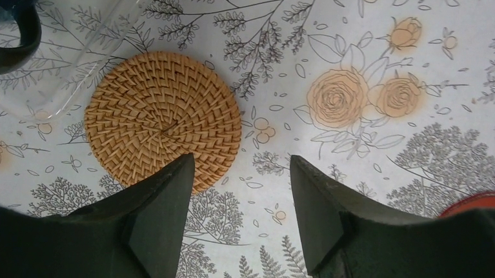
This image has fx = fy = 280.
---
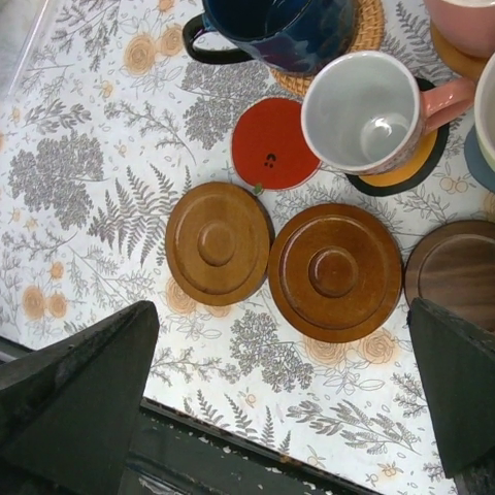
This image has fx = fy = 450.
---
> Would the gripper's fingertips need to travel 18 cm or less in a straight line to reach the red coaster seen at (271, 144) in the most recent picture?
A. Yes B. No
B. No
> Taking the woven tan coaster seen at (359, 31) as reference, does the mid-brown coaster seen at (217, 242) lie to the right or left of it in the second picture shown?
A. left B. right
A. left
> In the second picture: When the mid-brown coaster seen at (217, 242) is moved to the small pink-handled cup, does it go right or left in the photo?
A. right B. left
A. right
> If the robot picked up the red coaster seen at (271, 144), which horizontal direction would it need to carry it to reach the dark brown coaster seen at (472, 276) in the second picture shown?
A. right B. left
A. right
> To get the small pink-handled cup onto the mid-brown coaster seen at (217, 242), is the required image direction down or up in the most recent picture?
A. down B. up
A. down
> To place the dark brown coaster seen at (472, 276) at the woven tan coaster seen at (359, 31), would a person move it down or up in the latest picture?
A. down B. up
B. up
